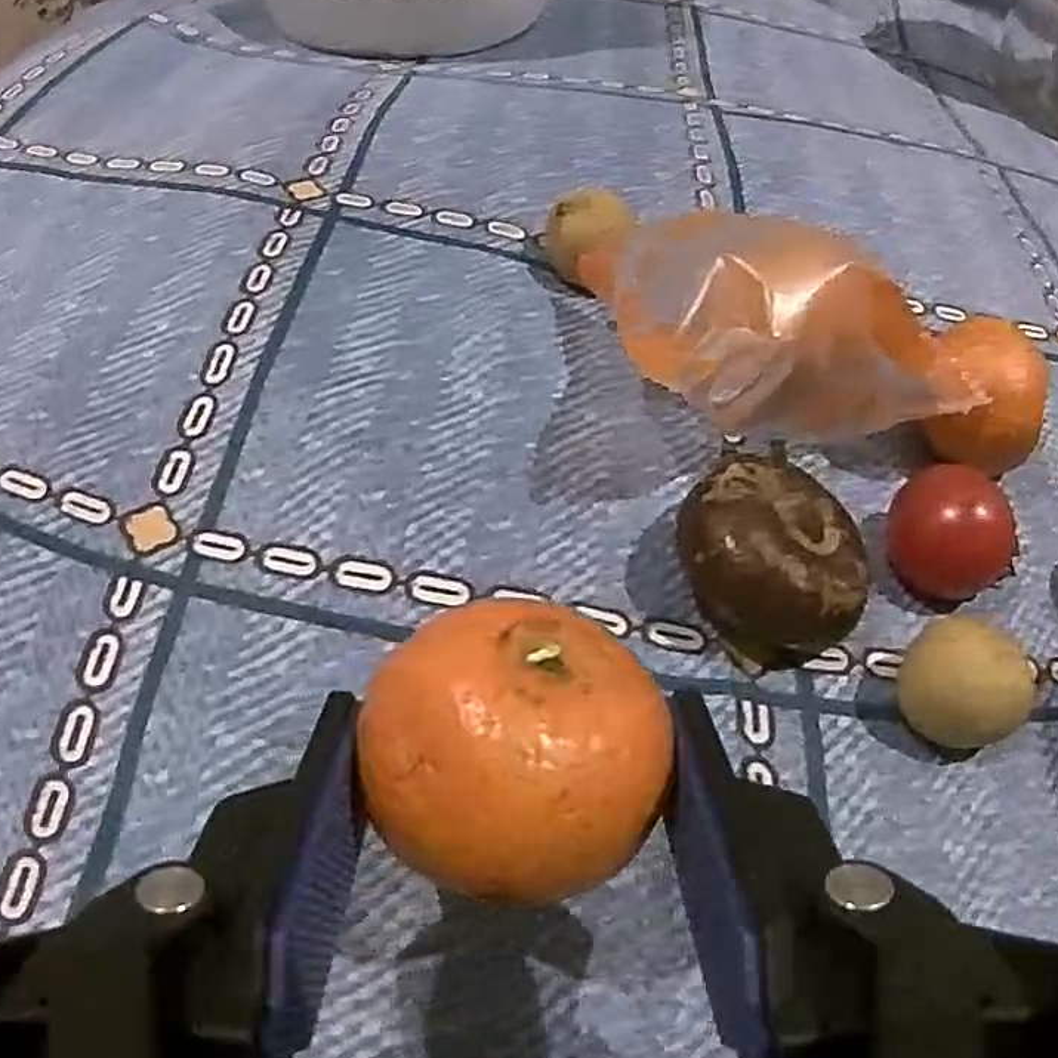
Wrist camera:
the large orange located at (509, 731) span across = 0.04 m
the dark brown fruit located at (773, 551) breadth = 0.04 m
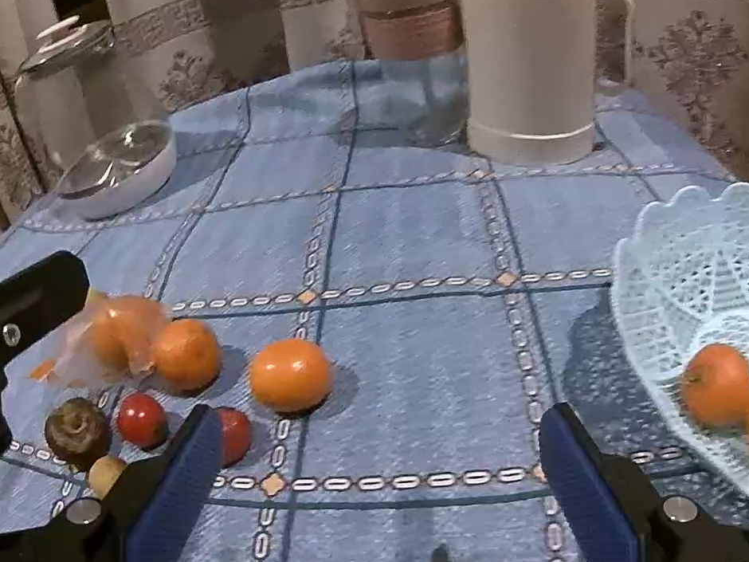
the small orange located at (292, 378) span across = 0.04 m
